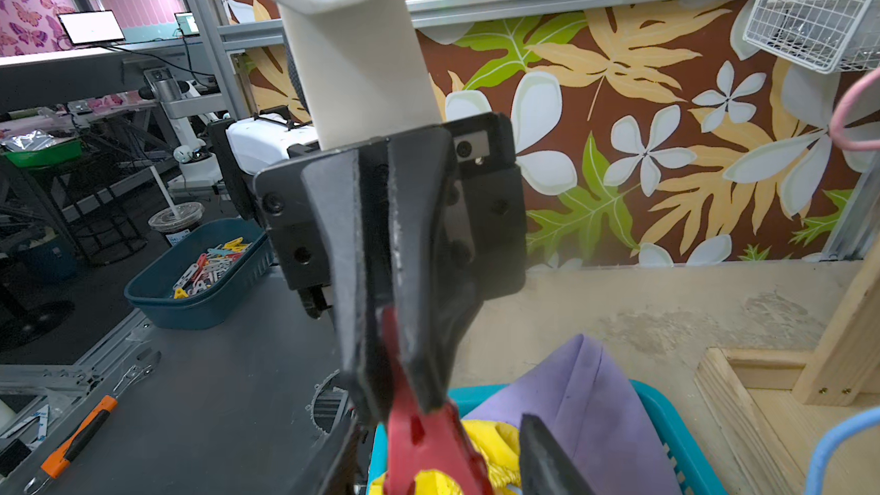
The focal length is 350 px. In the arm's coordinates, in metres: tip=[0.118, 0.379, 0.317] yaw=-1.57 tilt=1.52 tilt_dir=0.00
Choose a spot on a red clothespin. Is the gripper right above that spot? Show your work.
Red clothespin: pixel (426, 449)
Going straight down, the gripper lands at: (439, 436)
Offset right in the picture ~ -0.002 m
Offset up in the picture ~ -0.011 m
Picture right, in the arm's axes = (cos(yaw), sin(yaw)) = (cos(-1.57), sin(-1.57)) = (0.001, -1.000)
Picture up, in the arm's axes = (-sin(yaw), cos(yaw)) = (1.000, 0.001)
Move = offset right * picture right + offset up * picture up = -0.002 * (0.001, -1.000) + (-0.011) * (1.000, 0.001) = (-0.011, 0.002) m
New position = tip + move = (0.118, 0.379) + (-0.011, 0.002) = (0.107, 0.381) m
Distance to move = sqrt((-0.011)**2 + 0.002**2) = 0.011 m
Lined up (within 0.02 m)? 0.011 < 0.02, so yes
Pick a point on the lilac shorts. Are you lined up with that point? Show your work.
Lilac shorts: pixel (587, 413)
Going straight down, the gripper lands at: (439, 436)
Offset right in the picture ~ 0.108 m
Offset up in the picture ~ 0.125 m
Picture right, in the arm's axes = (cos(yaw), sin(yaw)) = (cos(-1.57), sin(-1.57)) = (0.001, -1.000)
Picture up, in the arm's axes = (-sin(yaw), cos(yaw)) = (1.000, 0.001)
Move = offset right * picture right + offset up * picture up = 0.108 * (0.001, -1.000) + 0.125 * (1.000, 0.001) = (0.125, -0.108) m
New position = tip + move = (0.118, 0.379) + (0.125, -0.108) = (0.243, 0.271) m
Distance to move = sqrt(0.125**2 + (-0.108)**2) = 0.165 m
Lined up (within 0.02 m)? 0.165 >= 0.02, so no
